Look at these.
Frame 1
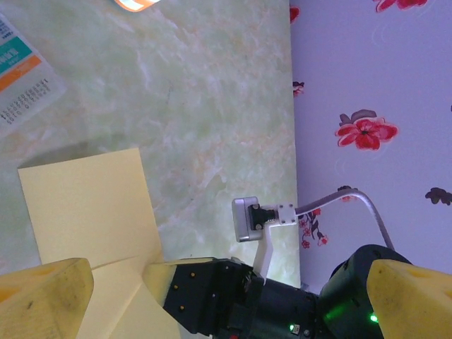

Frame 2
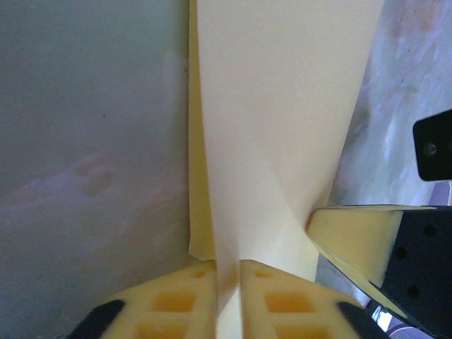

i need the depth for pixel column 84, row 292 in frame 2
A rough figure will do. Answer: 7 centimetres
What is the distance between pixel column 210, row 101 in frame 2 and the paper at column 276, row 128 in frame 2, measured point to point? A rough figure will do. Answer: 3 centimetres
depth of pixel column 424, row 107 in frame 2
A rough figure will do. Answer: 25 centimetres
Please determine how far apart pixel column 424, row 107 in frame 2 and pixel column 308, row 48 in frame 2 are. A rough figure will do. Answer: 22 centimetres
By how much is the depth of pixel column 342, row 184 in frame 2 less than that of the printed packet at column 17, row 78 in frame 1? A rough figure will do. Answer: 4 centimetres
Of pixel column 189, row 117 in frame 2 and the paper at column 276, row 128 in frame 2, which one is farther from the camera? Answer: The paper at column 276, row 128 in frame 2
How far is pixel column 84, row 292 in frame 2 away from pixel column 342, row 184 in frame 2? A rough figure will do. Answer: 15 centimetres
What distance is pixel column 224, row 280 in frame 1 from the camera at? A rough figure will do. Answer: 24 centimetres
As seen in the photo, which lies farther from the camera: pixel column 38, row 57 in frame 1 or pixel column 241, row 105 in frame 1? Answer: Pixel column 241, row 105 in frame 1
